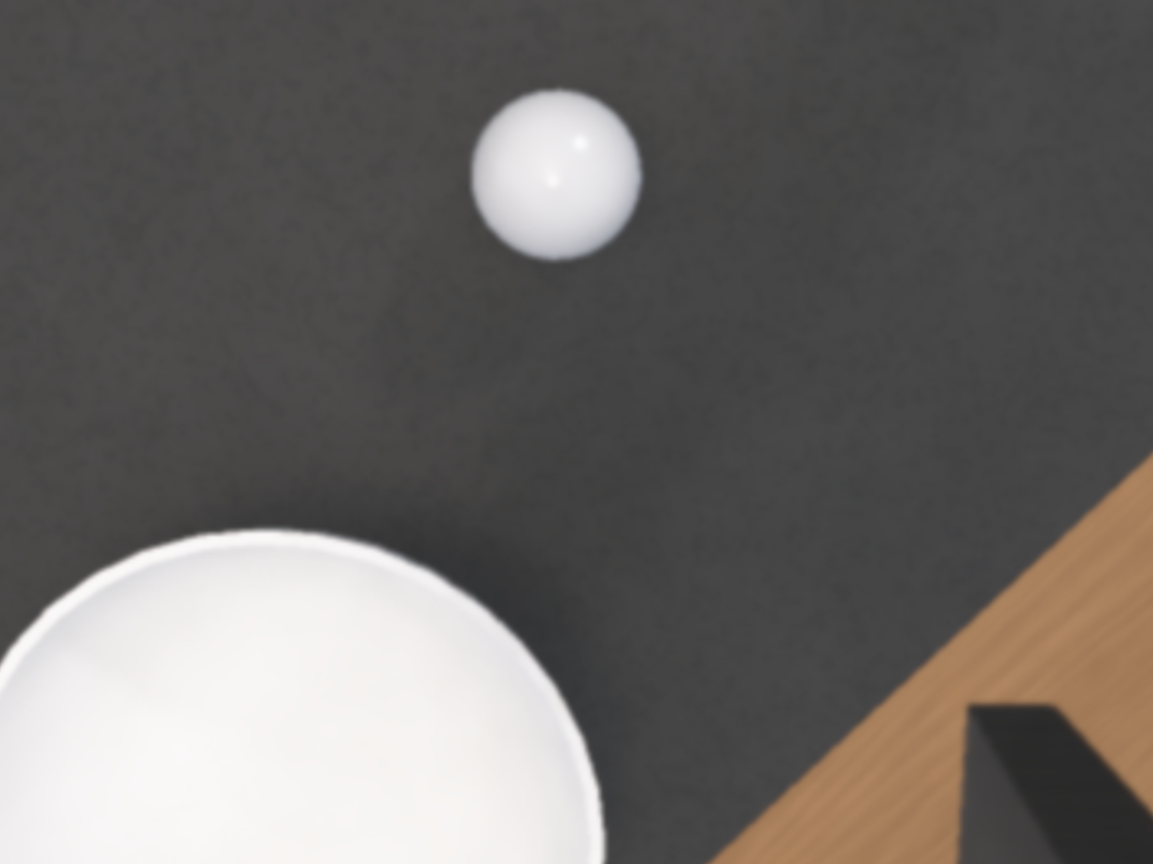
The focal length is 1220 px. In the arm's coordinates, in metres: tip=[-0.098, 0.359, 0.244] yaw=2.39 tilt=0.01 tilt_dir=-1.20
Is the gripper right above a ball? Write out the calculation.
Ball: at (556, 175)
Going straight down, the gripper lands at: (560, 321)
Offset right in the image ~ 0.000 m
Offset up in the image ~ 0.044 m
Image right, in the arm's axes = (cos(yaw), sin(yaw)) = (cos(2.39), sin(2.39)) = (-0.731, 0.683)
Image up, in the arm's axes = (-sin(yaw), cos(yaw)) = (-0.683, -0.731)
Move = offset right * image right + offset up * image up = 0.000 * (-0.731, 0.683) + 0.044 * (-0.683, -0.731) = (-0.030, -0.032) m
New position = tip + move = (-0.098, 0.359) + (-0.030, -0.032) = (-0.128, 0.327) m
Distance to move = sqrt((-0.030)**2 + (-0.032)**2) = 0.044 m
Lined up (within 0.02 m)? 0.044 >= 0.02, so no
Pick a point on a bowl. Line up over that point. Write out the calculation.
Bowl: at (284, 809)
Going straight down, the gripper lands at: (560, 321)
Offset right in the image ~ -0.080 m
Offset up in the image ~ -0.147 m
Image right, in the arm's axes = (cos(yaw), sin(yaw)) = (cos(2.39), sin(2.39)) = (-0.731, 0.683)
Image up, in the arm's axes = (-sin(yaw), cos(yaw)) = (-0.683, -0.731)
Move = offset right * image right + offset up * image up = -0.080 * (-0.731, 0.683) + (-0.147) * (-0.683, -0.731) = (0.159, 0.053) m
New position = tip + move = (-0.098, 0.359) + (0.159, 0.053) = (0.061, 0.412) m
Distance to move = sqrt(0.159**2 + 0.053**2) = 0.168 m
Lined up already (within 0.02 m)? 0.168 >= 0.02, so no
